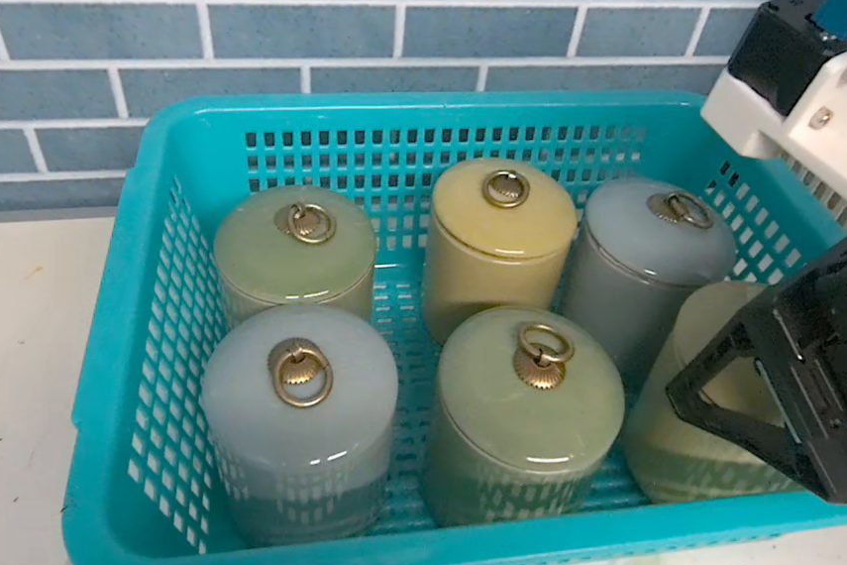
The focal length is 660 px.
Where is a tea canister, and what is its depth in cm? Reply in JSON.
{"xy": [302, 371], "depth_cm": 26.7}
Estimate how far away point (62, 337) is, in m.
0.394
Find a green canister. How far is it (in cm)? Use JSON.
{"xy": [295, 247], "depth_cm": 32.1}
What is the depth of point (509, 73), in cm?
47.8
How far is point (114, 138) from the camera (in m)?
0.467
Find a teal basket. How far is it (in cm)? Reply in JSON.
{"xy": [163, 515], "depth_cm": 26.3}
